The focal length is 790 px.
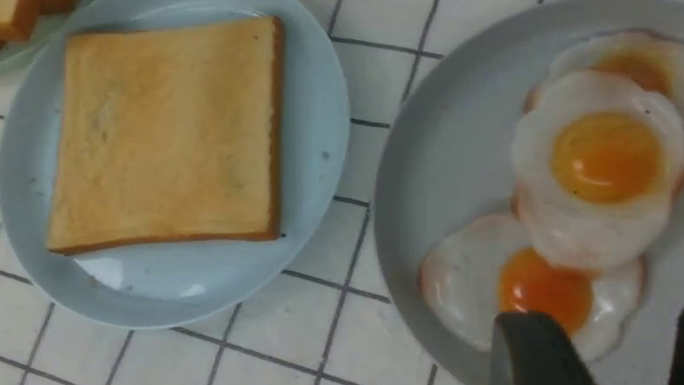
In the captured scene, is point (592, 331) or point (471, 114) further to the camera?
point (471, 114)

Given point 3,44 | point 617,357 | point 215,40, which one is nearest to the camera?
point 617,357

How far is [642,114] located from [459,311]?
0.364ft

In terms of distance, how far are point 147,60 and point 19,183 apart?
95mm

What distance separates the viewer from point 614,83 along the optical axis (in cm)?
34.2

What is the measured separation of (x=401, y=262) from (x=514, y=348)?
10.02 inches

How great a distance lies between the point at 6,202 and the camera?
0.40 meters

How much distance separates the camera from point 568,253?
0.33 meters

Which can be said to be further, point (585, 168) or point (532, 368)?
point (585, 168)

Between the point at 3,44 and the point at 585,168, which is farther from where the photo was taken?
the point at 3,44

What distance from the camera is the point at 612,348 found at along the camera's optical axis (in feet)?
1.08

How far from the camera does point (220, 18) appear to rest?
1.371ft

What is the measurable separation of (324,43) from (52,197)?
6.23 inches

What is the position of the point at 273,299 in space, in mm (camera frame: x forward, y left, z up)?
(371, 32, -50)

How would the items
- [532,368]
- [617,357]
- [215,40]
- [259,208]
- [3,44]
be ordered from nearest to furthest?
[532,368], [617,357], [259,208], [215,40], [3,44]

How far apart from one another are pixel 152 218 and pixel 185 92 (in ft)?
0.22

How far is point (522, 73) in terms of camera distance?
370mm

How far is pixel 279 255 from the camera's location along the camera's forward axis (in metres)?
0.37

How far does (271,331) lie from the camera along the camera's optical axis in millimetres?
368

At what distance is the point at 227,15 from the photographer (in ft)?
1.37

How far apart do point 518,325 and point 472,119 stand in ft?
0.89

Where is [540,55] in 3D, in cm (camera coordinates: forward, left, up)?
(36.9, -9.0, 6.3)

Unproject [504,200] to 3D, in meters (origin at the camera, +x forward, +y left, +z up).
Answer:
(0.355, -0.071, -0.004)
